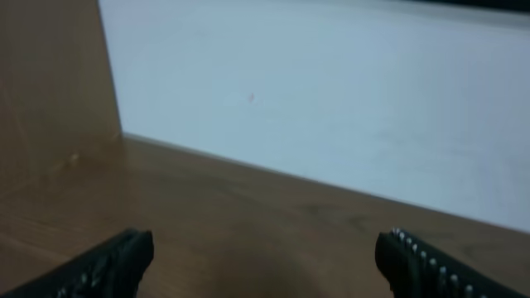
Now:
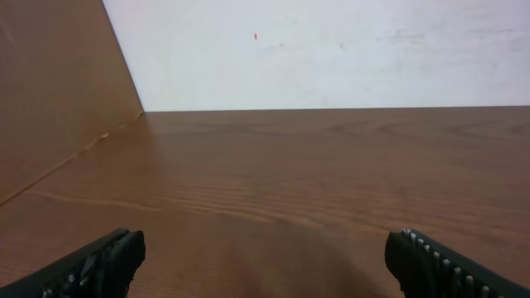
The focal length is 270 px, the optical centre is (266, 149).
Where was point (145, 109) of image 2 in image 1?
[123, 131]
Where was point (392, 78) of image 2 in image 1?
[372, 165]
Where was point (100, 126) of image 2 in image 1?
[72, 147]
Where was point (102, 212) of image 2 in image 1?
hidden
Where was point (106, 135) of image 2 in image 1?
[76, 156]
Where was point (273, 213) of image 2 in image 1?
out of view
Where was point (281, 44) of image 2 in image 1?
[275, 109]
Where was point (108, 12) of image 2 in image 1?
[105, 31]
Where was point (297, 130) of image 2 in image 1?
[273, 199]
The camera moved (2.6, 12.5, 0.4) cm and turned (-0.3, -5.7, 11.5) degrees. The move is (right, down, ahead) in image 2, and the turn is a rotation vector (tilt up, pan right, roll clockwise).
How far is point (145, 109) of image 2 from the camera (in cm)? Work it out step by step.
Same point in image 1: (123, 131)
Lens distortion: small
Without the rotation = (123, 131) rotated by (0.3, 5.7, -11.5) degrees = (155, 155)
Parallax in y = 155 − 109 = 46 px
Pixels from centre = 155 − 149 = 6 px
Depth = (focal length × move down − pixels from centre × move ahead) / parallax = (270 × 12.5 − 6 × 0.4) / 46 = (3375 − 2.4) / 46 = 3372.6 / 46 = 73.3 cm
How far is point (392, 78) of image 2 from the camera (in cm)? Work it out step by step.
Same point in image 1: (372, 165)
Lens distortion: small
Without the rotation = (372, 165) rotated by (0.3, 5.7, -11.5) degrees = (405, 139)
Parallax in y = 139 − 78 = 61 px
Pixels from centre = 139 − 149 = -10 px
Depth = (focal length × move down − pixels from centre × move ahead) / parallax = (270 × 12.5 − (-10) × 0.4) / 61 = (3375 − (-4)) / 61 = 3379 / 61 = 55.4 cm
